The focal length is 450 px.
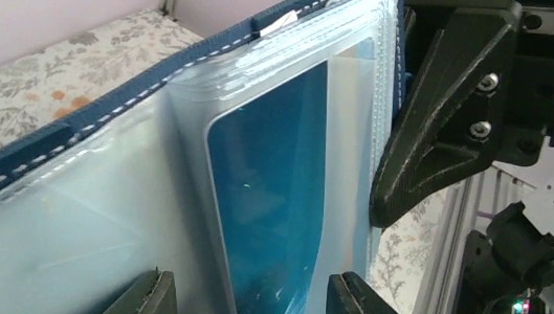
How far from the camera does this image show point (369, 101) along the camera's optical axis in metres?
0.121

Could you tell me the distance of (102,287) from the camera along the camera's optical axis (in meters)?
0.078

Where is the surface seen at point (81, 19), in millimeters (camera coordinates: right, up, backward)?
(-361, 253, -795)

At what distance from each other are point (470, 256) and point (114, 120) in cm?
69.8

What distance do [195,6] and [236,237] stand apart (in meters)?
0.969

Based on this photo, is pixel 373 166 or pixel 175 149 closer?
pixel 175 149

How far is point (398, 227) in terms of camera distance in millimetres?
693

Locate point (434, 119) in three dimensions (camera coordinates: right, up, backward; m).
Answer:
(0.049, 0.012, -0.147)

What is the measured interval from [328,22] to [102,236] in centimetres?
6.4

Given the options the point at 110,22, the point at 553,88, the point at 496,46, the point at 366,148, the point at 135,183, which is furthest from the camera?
the point at 110,22

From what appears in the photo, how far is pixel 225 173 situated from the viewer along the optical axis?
0.282 feet

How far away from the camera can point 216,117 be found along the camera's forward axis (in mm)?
78

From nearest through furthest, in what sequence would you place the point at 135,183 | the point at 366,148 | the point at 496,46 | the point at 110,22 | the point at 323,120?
the point at 135,183
the point at 323,120
the point at 366,148
the point at 496,46
the point at 110,22

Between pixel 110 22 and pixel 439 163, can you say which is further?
pixel 110 22

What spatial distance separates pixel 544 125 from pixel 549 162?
76.0 cm

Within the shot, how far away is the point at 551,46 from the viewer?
171 mm

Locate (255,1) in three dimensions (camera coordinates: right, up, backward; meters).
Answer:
(-0.046, 0.320, -0.917)

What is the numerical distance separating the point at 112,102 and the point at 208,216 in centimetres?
3.0

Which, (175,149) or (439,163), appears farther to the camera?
(439,163)

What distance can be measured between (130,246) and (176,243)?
0.034ft

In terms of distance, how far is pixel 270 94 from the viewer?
88mm

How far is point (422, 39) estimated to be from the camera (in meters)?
0.173

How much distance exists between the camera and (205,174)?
8.4 centimetres
